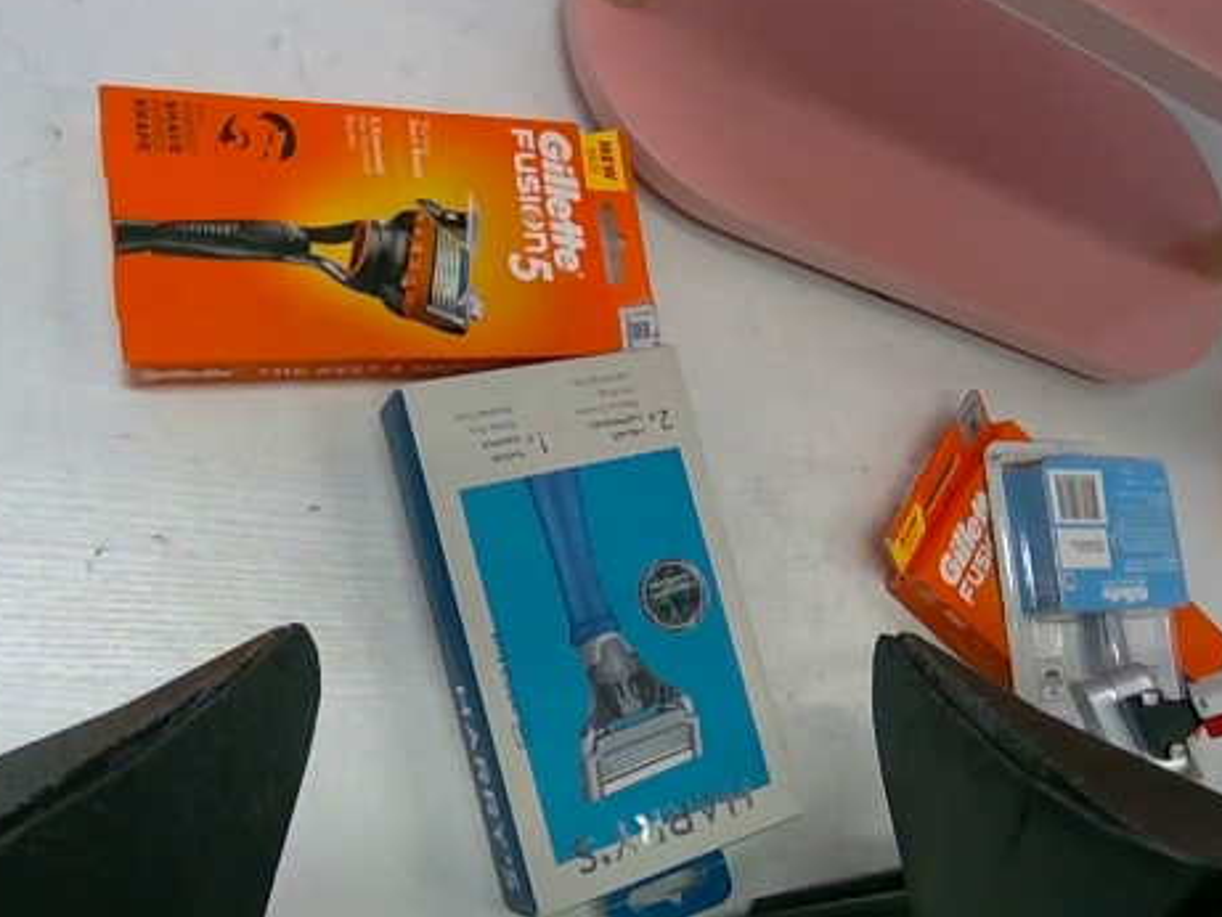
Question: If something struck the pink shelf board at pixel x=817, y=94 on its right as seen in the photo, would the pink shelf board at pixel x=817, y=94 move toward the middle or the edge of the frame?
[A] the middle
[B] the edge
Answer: [A]

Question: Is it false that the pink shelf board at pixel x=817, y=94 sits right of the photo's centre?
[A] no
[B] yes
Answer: [A]

